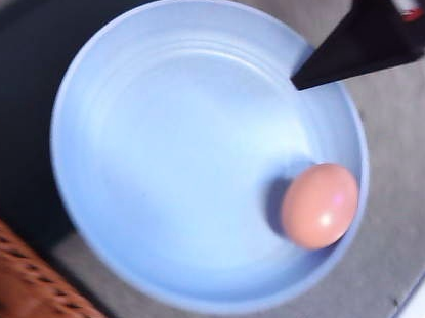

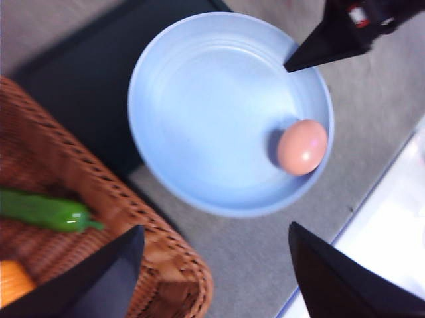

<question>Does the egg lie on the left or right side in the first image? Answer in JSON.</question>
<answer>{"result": "right"}</answer>
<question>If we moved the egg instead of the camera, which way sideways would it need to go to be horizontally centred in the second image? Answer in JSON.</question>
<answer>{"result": "left"}</answer>
